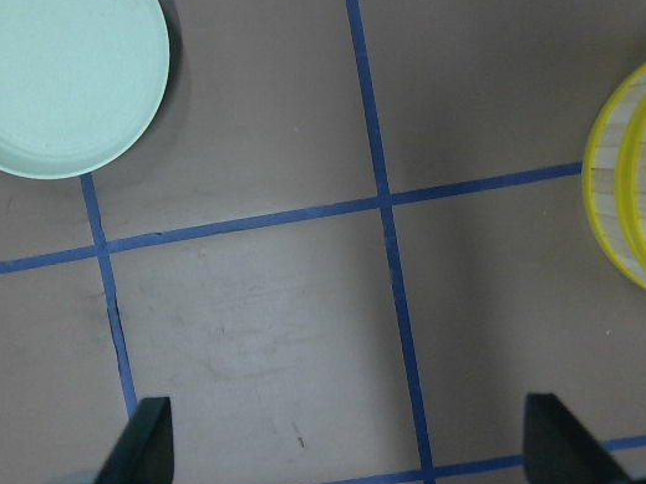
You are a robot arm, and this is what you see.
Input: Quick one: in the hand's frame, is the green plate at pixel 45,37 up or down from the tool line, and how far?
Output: Up by 15.6 cm.
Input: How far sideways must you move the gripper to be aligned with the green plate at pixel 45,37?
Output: Left by 22.2 cm.
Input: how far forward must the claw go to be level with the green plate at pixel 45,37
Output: 32.8 cm.
